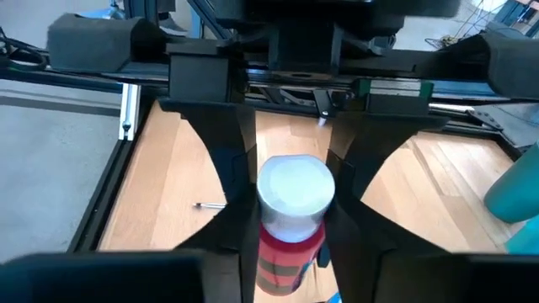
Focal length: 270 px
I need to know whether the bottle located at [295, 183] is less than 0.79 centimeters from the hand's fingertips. No
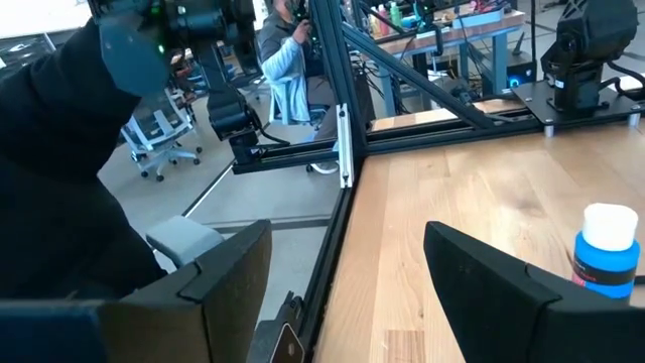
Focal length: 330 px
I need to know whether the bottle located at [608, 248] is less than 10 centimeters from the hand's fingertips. No
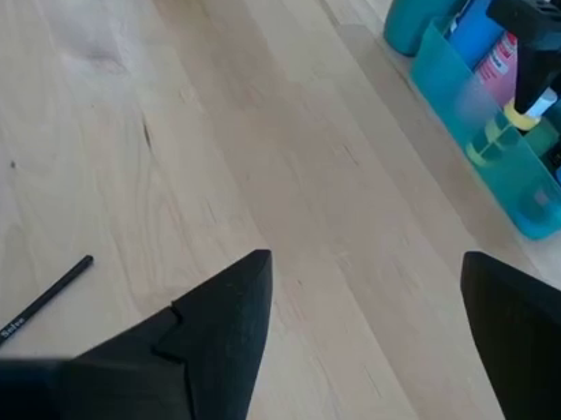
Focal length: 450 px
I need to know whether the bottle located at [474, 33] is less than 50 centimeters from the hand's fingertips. Yes
